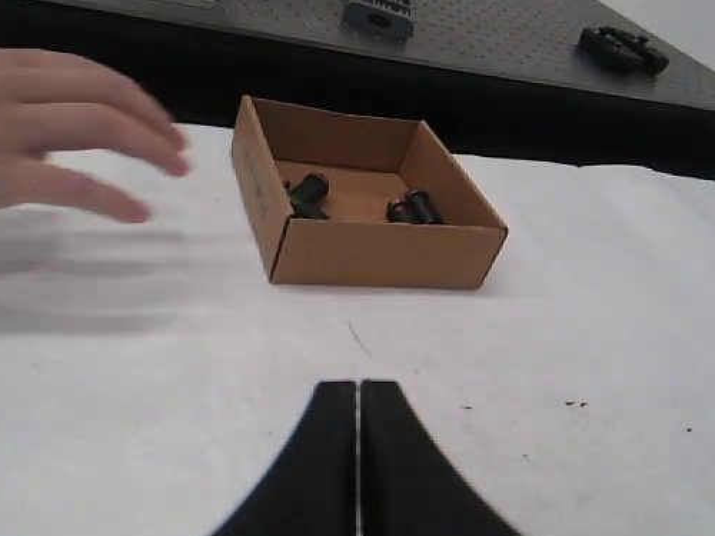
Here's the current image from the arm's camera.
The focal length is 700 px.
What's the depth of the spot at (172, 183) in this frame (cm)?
~47.2 cm

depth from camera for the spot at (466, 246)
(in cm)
~44.0 cm

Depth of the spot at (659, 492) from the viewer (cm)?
~37.3 cm

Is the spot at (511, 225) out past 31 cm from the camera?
Yes

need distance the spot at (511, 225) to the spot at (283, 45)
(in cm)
~24.7 cm

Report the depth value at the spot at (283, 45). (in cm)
~60.1 cm

